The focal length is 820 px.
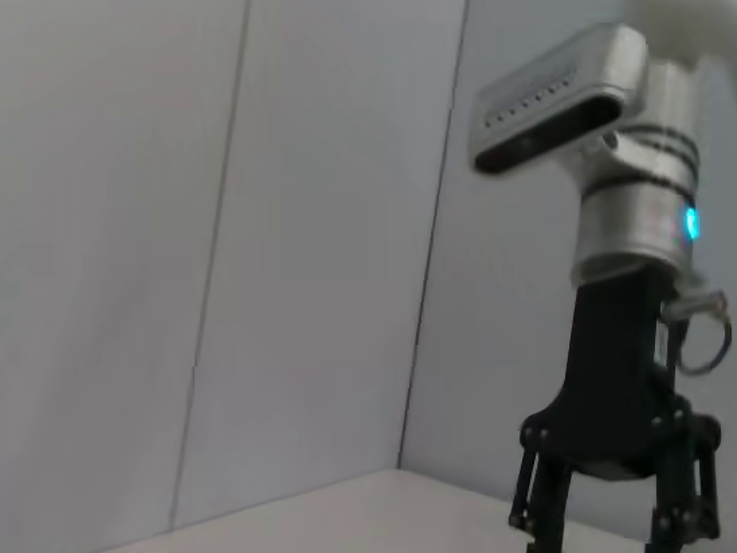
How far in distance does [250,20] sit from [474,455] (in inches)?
22.36

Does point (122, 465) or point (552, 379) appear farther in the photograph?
point (552, 379)

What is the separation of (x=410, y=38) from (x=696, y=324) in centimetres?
42.2

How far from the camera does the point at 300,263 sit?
29.97 inches

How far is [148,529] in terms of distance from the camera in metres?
0.65

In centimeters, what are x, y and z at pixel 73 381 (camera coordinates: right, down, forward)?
(-20.1, 7.2, 55.8)

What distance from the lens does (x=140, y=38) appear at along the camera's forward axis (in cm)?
55.3

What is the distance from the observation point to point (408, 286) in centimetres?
95.8

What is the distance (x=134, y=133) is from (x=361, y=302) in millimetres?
366

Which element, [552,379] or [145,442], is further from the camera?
[552,379]

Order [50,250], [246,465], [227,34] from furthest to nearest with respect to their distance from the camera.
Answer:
[246,465] → [227,34] → [50,250]

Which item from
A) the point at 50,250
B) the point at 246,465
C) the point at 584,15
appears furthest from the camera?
the point at 584,15

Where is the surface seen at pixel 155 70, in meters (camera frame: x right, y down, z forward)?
(-0.149, -0.144, 0.570)

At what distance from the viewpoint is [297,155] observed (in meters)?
0.73

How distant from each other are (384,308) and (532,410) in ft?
0.67

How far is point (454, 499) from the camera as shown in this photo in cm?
91.3

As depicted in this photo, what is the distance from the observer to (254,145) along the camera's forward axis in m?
0.68

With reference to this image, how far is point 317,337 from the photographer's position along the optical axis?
0.81m

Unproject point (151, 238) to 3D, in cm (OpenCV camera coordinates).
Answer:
(-15.9, -2.8, 59.5)

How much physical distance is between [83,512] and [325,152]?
0.37 m

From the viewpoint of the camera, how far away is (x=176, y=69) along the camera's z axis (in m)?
0.59

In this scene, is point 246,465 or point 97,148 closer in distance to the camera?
point 97,148

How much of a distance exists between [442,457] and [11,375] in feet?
1.93
